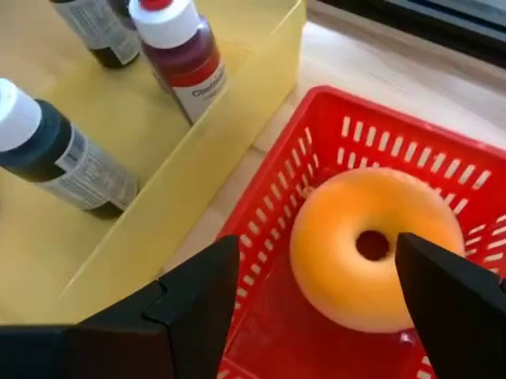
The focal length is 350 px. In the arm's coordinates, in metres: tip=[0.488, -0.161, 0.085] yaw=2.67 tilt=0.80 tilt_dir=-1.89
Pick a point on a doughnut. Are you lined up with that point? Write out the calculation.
Doughnut: pixel (377, 260)
Spot straight below the gripper: (336, 285)
Offset right in the picture ≈ 0.020 m
Offset up in the picture ≈ 0.015 m
Picture right, in the arm's axes = (cos(yaw), sin(yaw)) = (cos(2.67), sin(2.67)) = (-0.891, 0.454)
Picture up, in the arm's axes = (-sin(yaw), cos(yaw)) = (-0.454, -0.891)
Move = offset right × picture right + offset up × picture up = 0.020 × (-0.891, 0.454) + 0.015 × (-0.454, -0.891) = (-0.025, -0.004) m
New position = tip + move = (0.488, -0.161) + (-0.025, -0.004) = (0.463, -0.165) m
Distance to move = √((-0.025)² + (-0.004)²) = 0.025 m
Lined up (within 0.02 m)? 0.025 ≥ 0.02, so no
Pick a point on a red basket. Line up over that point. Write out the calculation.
Red basket: pixel (490, 234)
Spot straight below the gripper: (336, 285)
Offset right in the picture ≈ 0.073 m
Offset up in the picture ≈ 0.022 m
Picture right, in the arm's axes = (cos(yaw), sin(yaw)) = (cos(2.67), sin(2.67)) = (-0.891, 0.454)
Picture up, in the arm's axes = (-sin(yaw), cos(yaw)) = (-0.454, -0.891)
Move = offset right × picture right + offset up × picture up = 0.073 × (-0.891, 0.454) + 0.022 × (-0.454, -0.891) = (-0.075, 0.014) m
New position = tip + move = (0.488, -0.161) + (-0.075, 0.014) = (0.413, -0.147) m
Distance to move = √((-0.075)² + 0.014²) = 0.076 m
Lined up already (within 0.02 m)? 0.076 ≥ 0.02, so no
